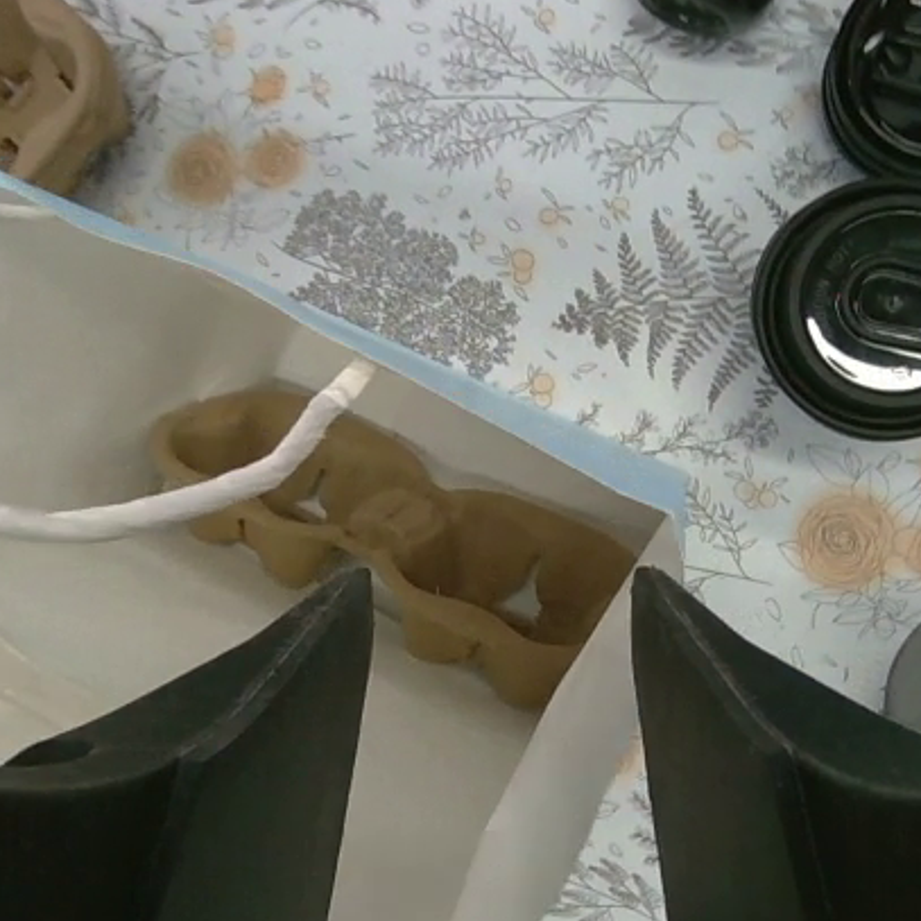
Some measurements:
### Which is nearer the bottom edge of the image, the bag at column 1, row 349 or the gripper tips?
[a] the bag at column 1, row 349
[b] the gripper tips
b

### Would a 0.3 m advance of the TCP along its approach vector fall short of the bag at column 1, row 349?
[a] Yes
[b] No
b

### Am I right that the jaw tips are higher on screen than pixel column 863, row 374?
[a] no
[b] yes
a

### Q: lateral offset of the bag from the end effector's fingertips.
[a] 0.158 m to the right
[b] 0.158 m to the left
b

